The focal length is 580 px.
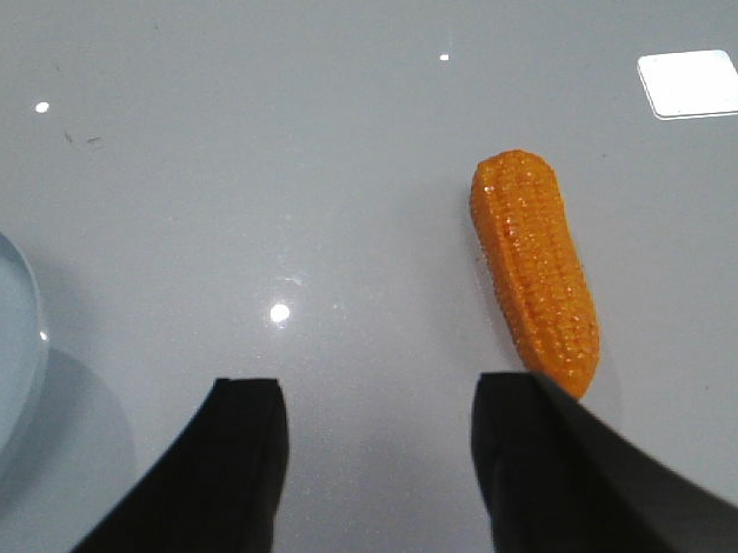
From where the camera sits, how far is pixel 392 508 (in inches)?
10.23

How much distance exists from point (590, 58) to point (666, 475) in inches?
15.33

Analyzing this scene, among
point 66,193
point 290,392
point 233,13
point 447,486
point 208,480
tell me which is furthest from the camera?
point 233,13

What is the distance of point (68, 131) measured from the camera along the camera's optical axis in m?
0.42

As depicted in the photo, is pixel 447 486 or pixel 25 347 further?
pixel 25 347

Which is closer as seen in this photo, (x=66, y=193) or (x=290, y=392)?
(x=290, y=392)

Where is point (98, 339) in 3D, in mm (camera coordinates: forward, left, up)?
(324, 150, -35)

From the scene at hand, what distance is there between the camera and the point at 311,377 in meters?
0.30

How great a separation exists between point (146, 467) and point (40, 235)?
0.592ft

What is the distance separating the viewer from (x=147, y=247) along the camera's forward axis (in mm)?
356

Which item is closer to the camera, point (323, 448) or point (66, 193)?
point (323, 448)

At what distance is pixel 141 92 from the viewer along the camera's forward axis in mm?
441

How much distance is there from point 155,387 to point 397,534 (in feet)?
0.47

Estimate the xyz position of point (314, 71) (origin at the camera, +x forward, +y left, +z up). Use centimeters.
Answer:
(43.2, 4.1, 15.4)

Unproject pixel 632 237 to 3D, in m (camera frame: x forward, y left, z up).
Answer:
(0.322, -0.145, 0.022)

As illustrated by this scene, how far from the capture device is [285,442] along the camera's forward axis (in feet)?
0.38

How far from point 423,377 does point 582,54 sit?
267 millimetres

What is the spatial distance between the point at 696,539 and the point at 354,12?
0.47 m

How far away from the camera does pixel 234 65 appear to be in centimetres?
44.7

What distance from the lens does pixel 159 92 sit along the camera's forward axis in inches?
17.28

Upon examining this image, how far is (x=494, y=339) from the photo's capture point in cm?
29.8

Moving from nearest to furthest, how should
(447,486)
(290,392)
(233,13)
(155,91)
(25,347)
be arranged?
(447,486), (290,392), (25,347), (155,91), (233,13)

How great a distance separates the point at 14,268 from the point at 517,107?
0.34 metres
